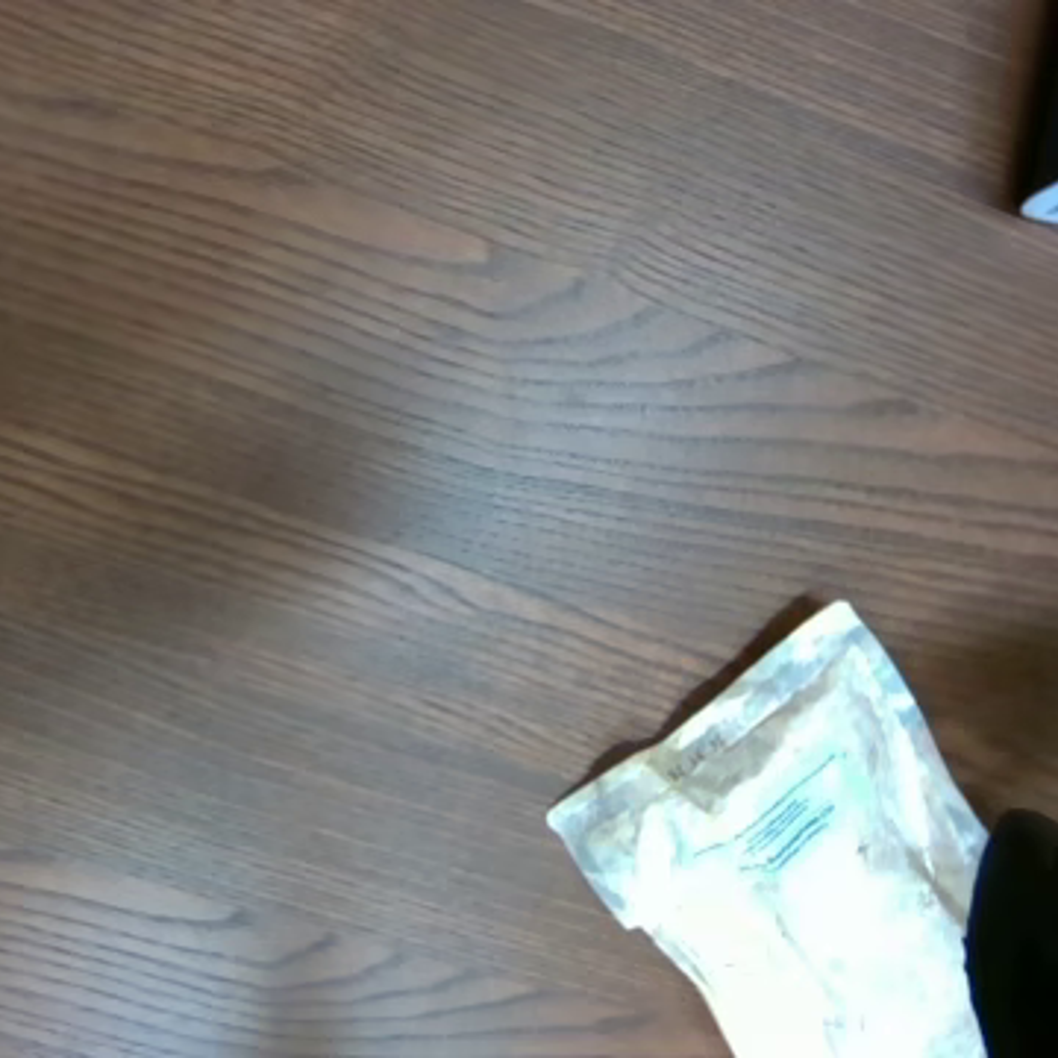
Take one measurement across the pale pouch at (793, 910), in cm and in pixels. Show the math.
Real size ≈ 13.9 cm
Edges: (693, 984), (956, 791)
Size in pixels = sqrt((956 - 693)^2 + (984 - 791)^2) = 326 px
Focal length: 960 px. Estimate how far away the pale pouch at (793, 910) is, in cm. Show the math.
Distance from the camera = focal length * real size / size in pixels = 960 * 13.9 / 326 = 40.9 cm
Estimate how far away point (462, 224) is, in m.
0.364
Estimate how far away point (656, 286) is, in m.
0.373
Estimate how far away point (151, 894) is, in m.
0.388
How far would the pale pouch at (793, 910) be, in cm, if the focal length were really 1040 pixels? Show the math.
Distance from the camera = focal length * real size / size in pixels = 1040 * 13.9 / 326 = 44.3 cm
